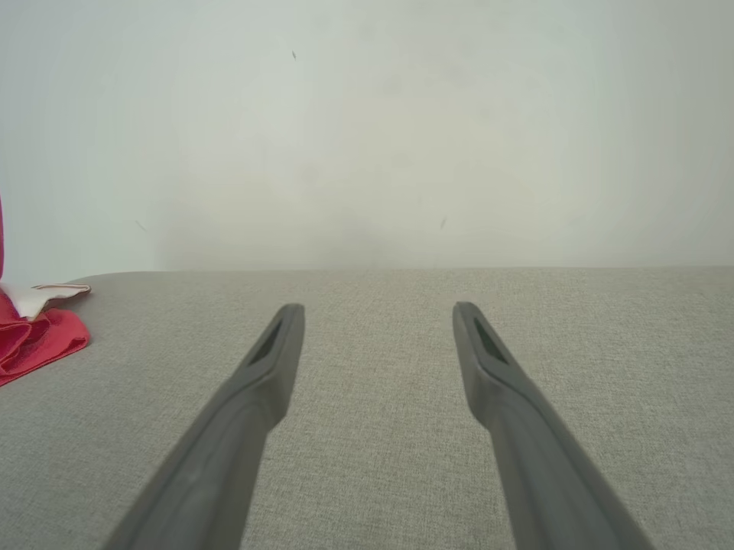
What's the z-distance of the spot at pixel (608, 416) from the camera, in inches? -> 7.6
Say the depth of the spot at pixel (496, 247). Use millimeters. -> 515
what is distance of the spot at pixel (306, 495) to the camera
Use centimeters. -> 18.9
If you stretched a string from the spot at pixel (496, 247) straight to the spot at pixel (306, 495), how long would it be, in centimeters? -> 41.7
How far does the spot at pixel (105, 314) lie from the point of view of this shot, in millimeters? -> 412
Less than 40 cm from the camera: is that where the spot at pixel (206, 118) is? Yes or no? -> No.
